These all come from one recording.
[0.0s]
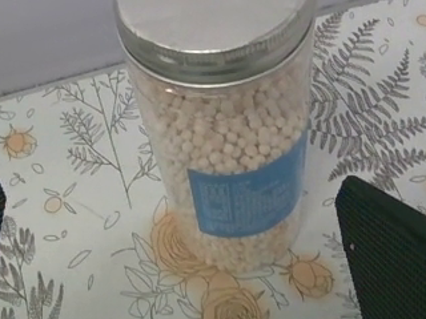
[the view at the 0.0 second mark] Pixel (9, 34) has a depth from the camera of 13.9 inches.
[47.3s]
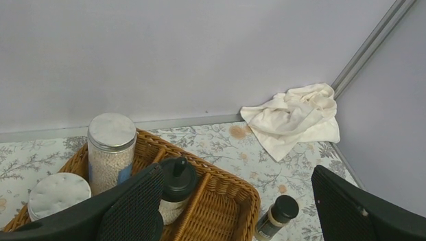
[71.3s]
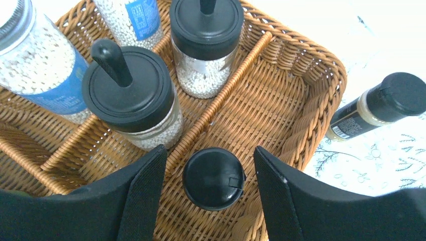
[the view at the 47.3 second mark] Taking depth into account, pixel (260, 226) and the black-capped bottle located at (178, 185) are 7.3 inches apart.
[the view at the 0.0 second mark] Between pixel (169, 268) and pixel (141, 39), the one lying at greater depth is pixel (169, 268).
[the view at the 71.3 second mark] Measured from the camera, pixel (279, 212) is 3.8 inches away.
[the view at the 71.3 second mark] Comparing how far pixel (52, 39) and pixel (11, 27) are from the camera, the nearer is pixel (11, 27).
